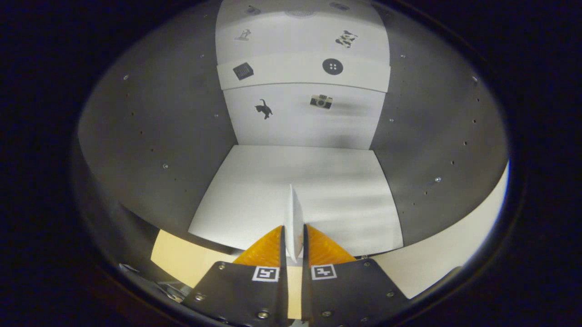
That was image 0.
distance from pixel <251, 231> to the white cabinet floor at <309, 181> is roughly 13.5cm
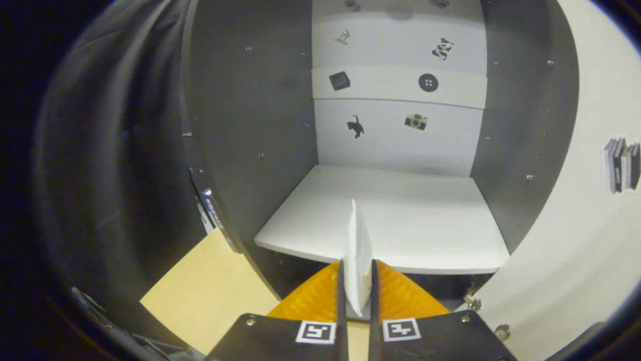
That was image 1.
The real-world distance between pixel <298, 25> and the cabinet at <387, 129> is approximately 29.4cm.
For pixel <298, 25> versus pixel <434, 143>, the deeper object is pixel <434, 143>.
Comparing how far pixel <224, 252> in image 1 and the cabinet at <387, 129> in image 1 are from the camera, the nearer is the cabinet at <387, 129> in image 1.
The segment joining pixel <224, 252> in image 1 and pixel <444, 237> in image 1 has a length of 66.7cm.
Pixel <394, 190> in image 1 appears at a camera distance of 36.0cm.
